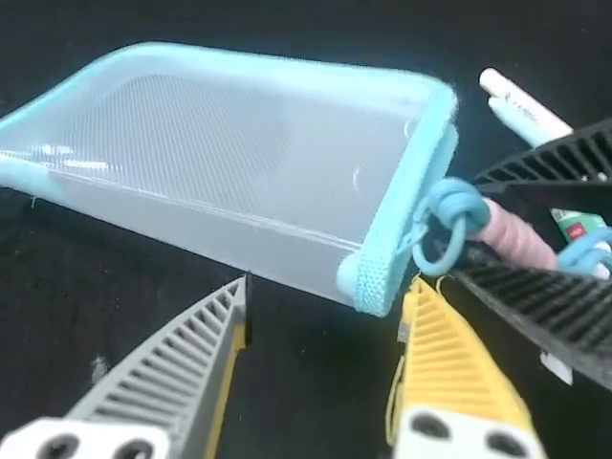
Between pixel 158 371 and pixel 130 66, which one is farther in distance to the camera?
pixel 130 66

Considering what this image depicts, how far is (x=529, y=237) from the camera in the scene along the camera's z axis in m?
0.124

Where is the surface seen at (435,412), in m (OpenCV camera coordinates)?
(0.021, 0.028, 0.064)

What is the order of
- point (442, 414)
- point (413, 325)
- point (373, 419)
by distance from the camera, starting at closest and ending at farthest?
point (442, 414), point (413, 325), point (373, 419)

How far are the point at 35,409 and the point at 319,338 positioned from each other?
140 millimetres

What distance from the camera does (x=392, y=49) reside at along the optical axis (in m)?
0.315

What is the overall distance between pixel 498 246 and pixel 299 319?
125 mm

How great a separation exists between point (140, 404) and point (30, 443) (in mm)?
16

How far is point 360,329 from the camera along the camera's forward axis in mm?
222

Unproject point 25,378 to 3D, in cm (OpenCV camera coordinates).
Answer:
(-13.2, 7.6, 21.3)

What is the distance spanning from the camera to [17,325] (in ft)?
0.740

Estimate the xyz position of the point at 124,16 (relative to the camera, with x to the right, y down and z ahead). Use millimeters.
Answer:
(-131, -158, 334)

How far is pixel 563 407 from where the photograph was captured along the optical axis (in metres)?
0.204

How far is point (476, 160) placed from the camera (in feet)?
0.886

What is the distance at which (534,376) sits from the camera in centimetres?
21.0

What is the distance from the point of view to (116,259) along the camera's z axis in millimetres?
242

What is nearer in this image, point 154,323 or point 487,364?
point 487,364

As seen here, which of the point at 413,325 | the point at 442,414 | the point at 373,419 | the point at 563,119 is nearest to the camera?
the point at 442,414

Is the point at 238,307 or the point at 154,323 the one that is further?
the point at 154,323

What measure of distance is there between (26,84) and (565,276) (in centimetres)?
34.0

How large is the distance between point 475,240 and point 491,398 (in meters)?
0.061

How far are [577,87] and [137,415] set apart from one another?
0.339 metres

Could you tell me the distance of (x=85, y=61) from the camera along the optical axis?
312 millimetres
